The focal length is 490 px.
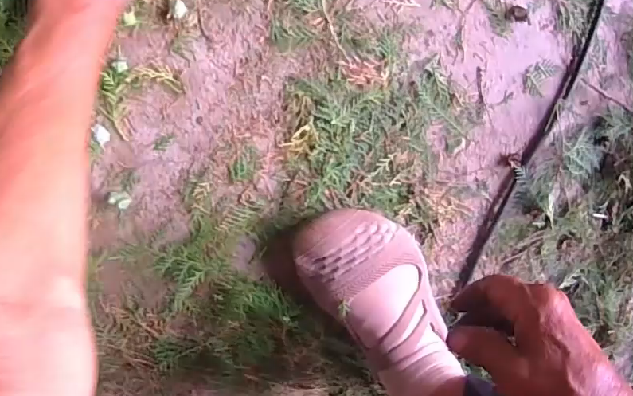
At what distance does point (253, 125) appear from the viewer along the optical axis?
0.385 m

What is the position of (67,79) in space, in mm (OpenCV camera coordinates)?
(-127, -59, 224)

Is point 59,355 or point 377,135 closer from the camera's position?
point 59,355

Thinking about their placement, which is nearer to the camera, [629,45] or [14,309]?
[14,309]

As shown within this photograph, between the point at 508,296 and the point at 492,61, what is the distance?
21.2 centimetres

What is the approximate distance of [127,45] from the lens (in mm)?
341

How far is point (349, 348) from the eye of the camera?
480 mm

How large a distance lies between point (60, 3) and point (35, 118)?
0.286 ft

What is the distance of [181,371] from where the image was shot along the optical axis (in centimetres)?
45.4

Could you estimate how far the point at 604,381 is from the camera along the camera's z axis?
0.233m

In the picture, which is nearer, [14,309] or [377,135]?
[14,309]

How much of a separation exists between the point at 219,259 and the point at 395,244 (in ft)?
0.496

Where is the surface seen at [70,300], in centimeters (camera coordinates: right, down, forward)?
(-10.4, 4.8, 19.2)

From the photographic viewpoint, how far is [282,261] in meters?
0.430

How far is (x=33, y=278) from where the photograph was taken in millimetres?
173

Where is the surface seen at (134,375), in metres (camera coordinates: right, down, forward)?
(-0.178, 0.189, 0.459)

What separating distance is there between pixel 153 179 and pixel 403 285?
0.228 metres

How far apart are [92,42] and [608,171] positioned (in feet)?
1.633

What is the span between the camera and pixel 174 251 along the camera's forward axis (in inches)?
16.13

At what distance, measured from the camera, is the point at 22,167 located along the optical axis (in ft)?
0.591

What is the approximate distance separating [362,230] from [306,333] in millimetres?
131
